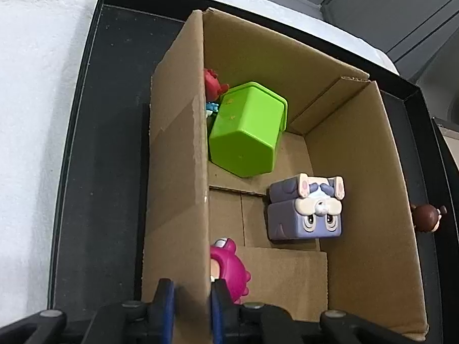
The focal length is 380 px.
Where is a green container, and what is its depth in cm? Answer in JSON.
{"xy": [252, 116], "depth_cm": 25.3}
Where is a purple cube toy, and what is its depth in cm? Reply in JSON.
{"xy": [305, 204], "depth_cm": 25.3}
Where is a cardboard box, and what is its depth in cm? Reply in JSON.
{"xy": [364, 272], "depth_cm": 24.8}
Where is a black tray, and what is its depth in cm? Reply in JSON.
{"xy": [95, 268], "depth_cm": 22.9}
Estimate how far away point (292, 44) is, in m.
0.239
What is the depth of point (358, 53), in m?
0.455
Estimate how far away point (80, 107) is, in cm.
26.5
